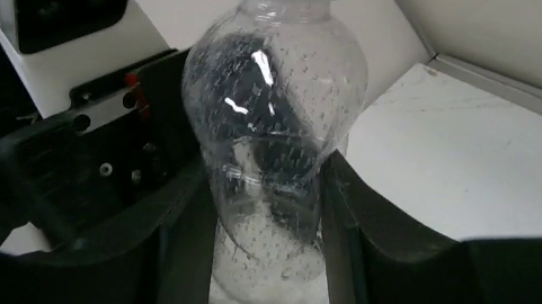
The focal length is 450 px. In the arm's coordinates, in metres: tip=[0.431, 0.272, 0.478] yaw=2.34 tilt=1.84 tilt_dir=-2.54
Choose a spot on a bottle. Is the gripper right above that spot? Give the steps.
Bottle: at (274, 83)
Spot straight below the gripper: below the image
Offset right in the image ~ 0.022 m
Offset up in the image ~ -0.019 m (measured parallel to the ground, though from here the point appears above the landing spot)
Image right, in the arm's axes = (cos(yaw), sin(yaw)) = (cos(2.34), sin(2.34)) = (-0.696, 0.718)
Image up, in the arm's axes = (-sin(yaw), cos(yaw)) = (-0.718, -0.696)
Move = offset right * image right + offset up * image up = 0.022 * (-0.696, 0.718) + (-0.019) * (-0.718, -0.696) = (-0.002, 0.029) m
New position = tip + move = (0.431, 0.272) + (-0.002, 0.029) = (0.429, 0.301) m
Length of the move = sqrt((-0.002)**2 + 0.029**2) = 0.029 m
Lined up (within 0.02 m)? 0.029 >= 0.02, so no
